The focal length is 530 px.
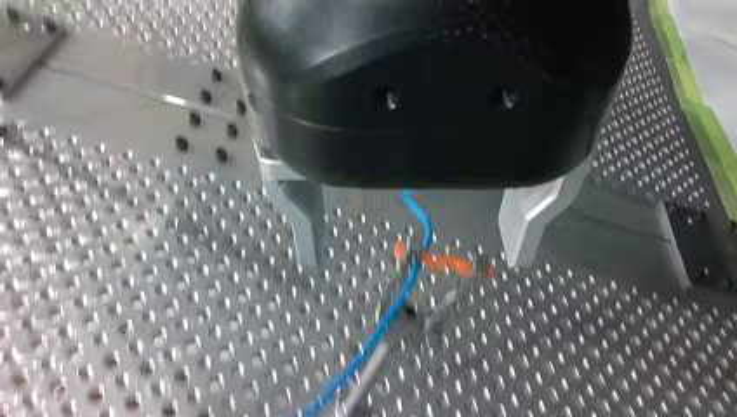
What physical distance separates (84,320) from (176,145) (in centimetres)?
15.3

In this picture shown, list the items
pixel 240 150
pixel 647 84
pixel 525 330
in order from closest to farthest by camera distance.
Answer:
pixel 525 330
pixel 240 150
pixel 647 84

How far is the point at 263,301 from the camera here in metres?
0.351

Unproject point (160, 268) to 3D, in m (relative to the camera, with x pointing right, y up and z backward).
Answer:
(-0.139, -0.032, -0.347)

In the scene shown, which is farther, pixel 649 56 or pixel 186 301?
pixel 649 56

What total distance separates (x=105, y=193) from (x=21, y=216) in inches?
2.03

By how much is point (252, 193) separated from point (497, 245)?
0.668 ft

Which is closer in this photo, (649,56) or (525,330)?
(525,330)

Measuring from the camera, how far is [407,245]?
16.29 inches

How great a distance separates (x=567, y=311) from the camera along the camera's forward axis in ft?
1.363

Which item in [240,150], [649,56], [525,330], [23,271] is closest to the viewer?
[23,271]

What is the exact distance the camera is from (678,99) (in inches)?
26.83

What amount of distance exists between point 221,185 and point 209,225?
3.9 cm

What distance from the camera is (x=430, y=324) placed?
0.374m

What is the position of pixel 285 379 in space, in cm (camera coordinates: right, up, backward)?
(-5.3, -9.7, -32.3)

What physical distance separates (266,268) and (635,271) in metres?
0.319

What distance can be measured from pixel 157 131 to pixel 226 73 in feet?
0.317

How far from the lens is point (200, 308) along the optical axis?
337 mm

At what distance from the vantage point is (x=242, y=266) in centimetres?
36.3

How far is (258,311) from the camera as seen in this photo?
13.68 inches

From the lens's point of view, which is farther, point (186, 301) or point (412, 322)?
point (412, 322)

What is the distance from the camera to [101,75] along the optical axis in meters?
0.437

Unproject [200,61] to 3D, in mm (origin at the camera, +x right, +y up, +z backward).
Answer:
(-156, 144, -481)
